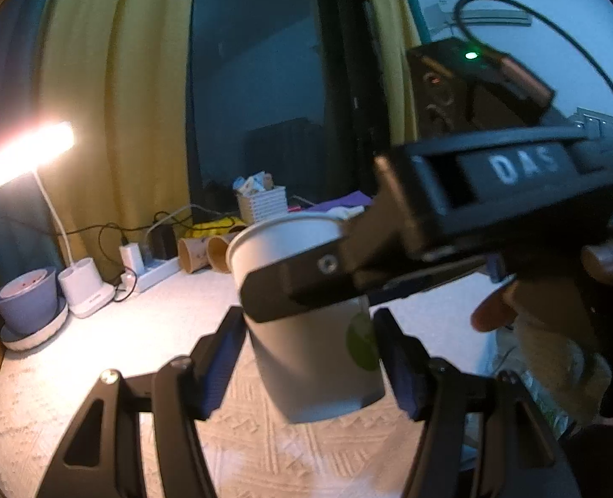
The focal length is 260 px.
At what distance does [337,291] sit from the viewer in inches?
2.90

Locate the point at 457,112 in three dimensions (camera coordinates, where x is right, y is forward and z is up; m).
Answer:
(0.067, 0.090, 0.061)

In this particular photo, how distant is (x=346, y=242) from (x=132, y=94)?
558 mm

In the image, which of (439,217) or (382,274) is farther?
(382,274)

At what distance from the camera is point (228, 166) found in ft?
2.328

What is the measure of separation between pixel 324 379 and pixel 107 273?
53.4cm

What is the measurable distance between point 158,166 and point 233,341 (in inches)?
20.05

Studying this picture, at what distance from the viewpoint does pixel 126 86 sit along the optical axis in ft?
1.138

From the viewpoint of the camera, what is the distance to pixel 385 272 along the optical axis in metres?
0.062

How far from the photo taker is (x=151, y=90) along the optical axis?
0.389 meters

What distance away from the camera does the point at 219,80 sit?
61.8cm

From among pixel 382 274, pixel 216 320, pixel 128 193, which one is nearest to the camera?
pixel 382 274

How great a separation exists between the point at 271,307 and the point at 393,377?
5.2 cm

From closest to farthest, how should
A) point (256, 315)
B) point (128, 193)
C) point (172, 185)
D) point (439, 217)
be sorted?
point (439, 217) < point (256, 315) < point (128, 193) < point (172, 185)

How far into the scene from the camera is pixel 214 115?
631 mm

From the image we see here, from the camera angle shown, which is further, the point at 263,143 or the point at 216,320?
the point at 263,143

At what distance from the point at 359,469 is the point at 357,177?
117.8 centimetres

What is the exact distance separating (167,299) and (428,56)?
0.449 metres

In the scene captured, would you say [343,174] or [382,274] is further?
[343,174]

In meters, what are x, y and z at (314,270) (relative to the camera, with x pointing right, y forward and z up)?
(0.002, 0.075, -0.006)

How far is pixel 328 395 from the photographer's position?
0.084m

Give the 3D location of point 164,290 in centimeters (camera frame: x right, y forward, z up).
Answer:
(-25.7, 41.6, -7.5)

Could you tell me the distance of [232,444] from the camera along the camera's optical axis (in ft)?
0.500
